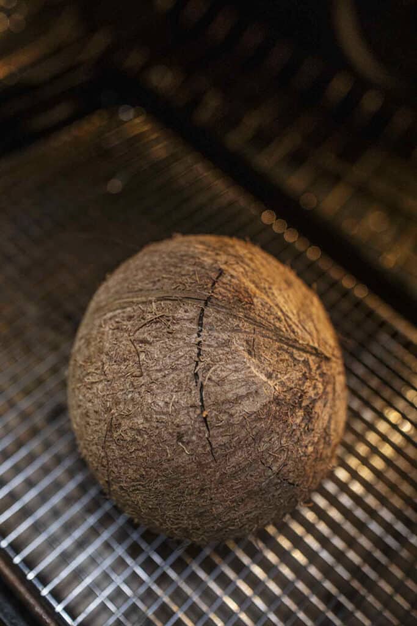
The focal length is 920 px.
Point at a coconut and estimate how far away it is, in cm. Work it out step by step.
Location: (206, 388)
Edge pixels: (188, 238), (226, 538)
Span in pixels = √((226 − 188)² + (538 − 238)²) = 302 px
True span ≈ 11.5 cm
Distance = focal length × true span ÷ span in pixels = 920 × 11.5 ÷ 302 = 35.0 cm
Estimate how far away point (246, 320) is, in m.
0.342
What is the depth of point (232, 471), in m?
0.343
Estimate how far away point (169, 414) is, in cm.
33.7
